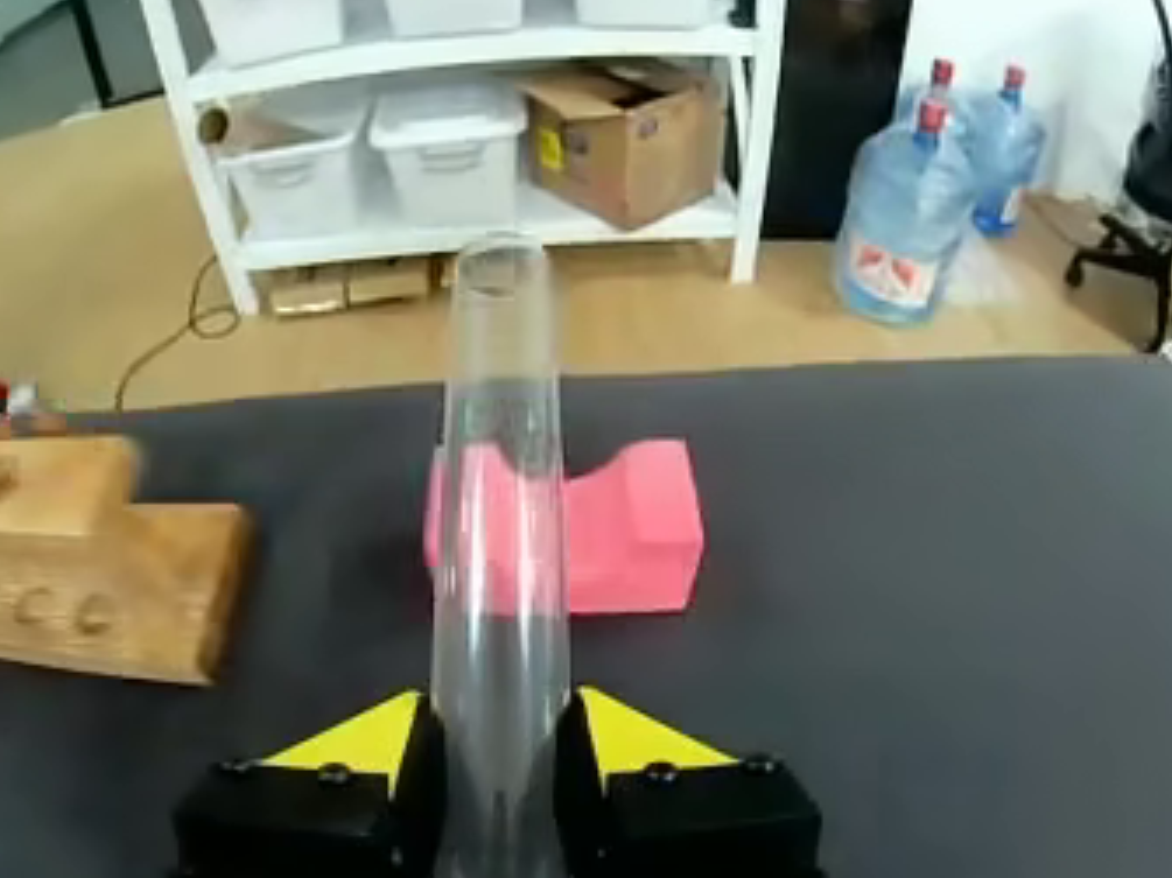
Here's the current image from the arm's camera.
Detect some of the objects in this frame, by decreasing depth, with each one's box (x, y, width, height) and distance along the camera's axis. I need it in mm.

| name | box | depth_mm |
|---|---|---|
| white metal shelf | [238, 182, 500, 91] | 1504 |
| blue water jug | [966, 63, 80, 175] | 1487 |
| white plastic storage bin | [217, 87, 150, 151] | 1427 |
| white plastic storage bin | [371, 80, 154, 147] | 1358 |
| brown cardboard box | [518, 59, 206, 172] | 1311 |
| blue water jug | [833, 98, 147, 227] | 1261 |
| white metal shelf | [189, 24, 567, 84] | 1197 |
| pink block | [423, 441, 280, 175] | 214 |

